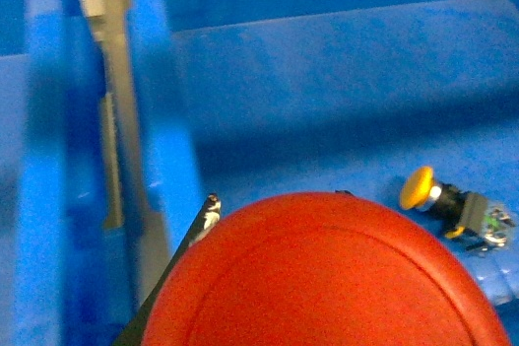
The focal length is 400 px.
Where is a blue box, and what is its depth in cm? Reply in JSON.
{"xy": [387, 54], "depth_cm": 40.3}
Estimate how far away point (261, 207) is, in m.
0.08
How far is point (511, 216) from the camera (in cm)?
33.1
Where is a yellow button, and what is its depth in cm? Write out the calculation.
Position in the image: (416, 192)
Opposite edges: (407, 209), (428, 167)
Size in the image = √((428 − 407)² + (209 − 167)²) = 47 px
Actual size ≈ 3.7 cm
Depth = focal length × actual size / size in the image = 400 × 3.7 / 47 = 31.5 cm
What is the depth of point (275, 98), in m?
0.36
